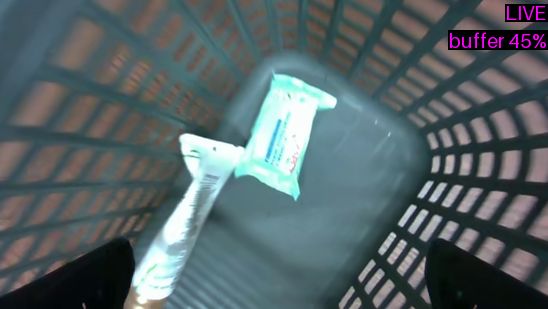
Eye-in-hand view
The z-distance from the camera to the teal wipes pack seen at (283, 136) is 303 mm.
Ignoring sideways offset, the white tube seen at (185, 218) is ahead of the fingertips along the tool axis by 159 mm.
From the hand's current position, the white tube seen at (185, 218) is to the left.
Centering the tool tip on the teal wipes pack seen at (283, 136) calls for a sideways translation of 9 mm to the right.
